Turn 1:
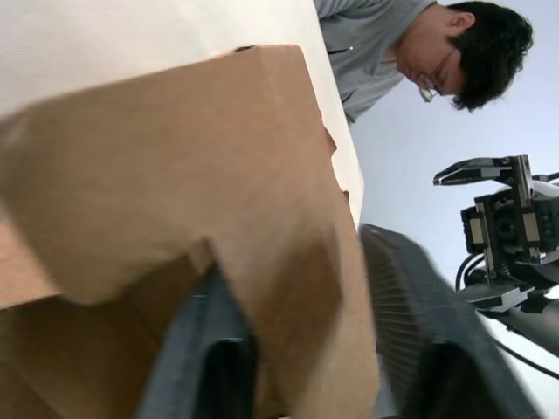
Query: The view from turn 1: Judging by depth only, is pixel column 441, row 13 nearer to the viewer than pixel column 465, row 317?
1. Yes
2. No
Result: 2
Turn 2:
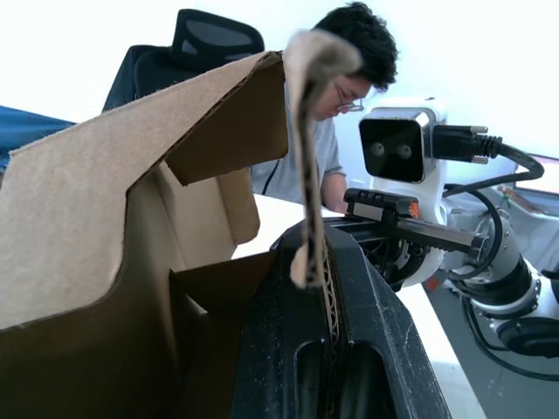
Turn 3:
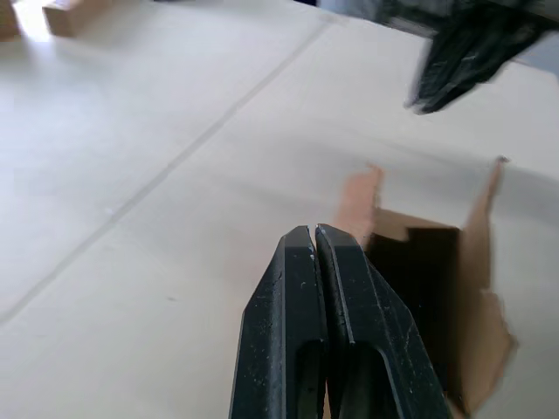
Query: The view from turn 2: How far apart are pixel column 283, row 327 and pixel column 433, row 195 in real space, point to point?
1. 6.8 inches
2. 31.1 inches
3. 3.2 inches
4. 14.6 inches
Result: 1
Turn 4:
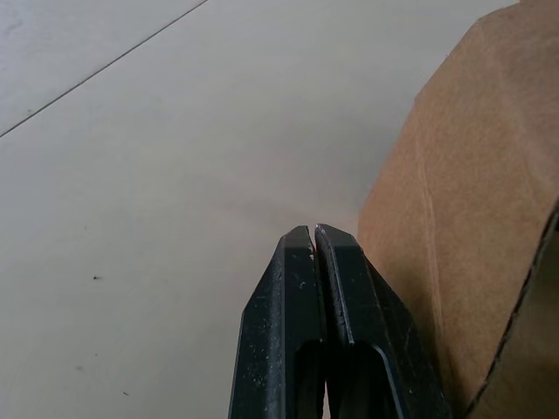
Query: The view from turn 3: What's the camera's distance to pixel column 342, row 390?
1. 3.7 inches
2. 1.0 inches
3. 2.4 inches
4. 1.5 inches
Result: 3
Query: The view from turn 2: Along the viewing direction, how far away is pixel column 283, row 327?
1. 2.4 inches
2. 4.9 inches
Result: 1
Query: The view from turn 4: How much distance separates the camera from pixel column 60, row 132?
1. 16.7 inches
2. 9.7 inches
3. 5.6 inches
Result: 3
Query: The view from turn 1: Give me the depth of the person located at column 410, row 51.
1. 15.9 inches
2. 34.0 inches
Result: 2
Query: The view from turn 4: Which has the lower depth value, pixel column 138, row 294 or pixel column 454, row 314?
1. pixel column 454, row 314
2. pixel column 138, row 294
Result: 1
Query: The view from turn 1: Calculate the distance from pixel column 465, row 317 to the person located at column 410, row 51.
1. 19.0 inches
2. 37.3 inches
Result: 2
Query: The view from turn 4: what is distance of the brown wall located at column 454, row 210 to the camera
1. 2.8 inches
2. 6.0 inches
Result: 1
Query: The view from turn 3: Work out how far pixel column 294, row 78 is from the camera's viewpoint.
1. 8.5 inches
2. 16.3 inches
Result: 2
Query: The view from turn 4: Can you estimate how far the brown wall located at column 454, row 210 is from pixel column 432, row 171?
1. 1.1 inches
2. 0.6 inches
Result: 2
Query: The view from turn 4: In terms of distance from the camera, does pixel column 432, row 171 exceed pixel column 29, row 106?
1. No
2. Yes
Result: 1
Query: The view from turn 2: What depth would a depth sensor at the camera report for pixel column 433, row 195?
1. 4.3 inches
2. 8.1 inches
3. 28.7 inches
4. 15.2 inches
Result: 2
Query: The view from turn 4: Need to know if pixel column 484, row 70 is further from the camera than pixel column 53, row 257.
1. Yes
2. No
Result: 2
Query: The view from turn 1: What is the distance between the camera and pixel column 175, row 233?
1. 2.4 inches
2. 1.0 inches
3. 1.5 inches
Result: 1
